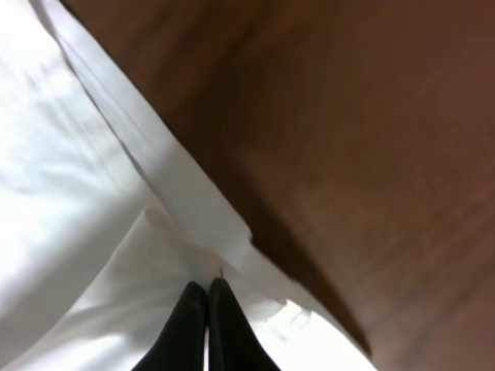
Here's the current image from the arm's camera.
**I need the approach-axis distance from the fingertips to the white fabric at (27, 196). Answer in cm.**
10.2

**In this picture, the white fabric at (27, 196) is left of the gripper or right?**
left

